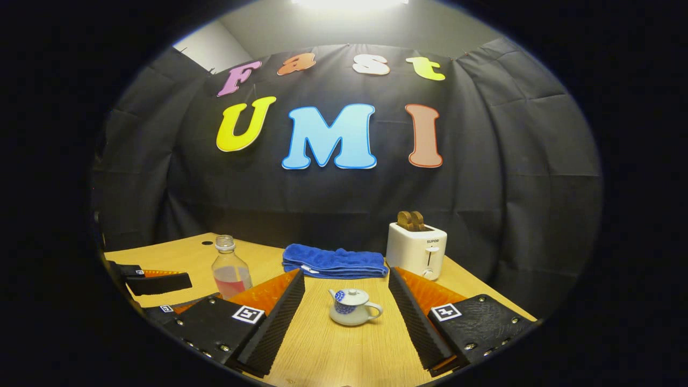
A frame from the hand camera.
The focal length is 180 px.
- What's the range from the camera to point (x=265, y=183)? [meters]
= 0.519
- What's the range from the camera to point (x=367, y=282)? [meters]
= 0.350
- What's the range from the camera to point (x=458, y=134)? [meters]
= 0.413
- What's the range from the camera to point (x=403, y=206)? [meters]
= 0.466
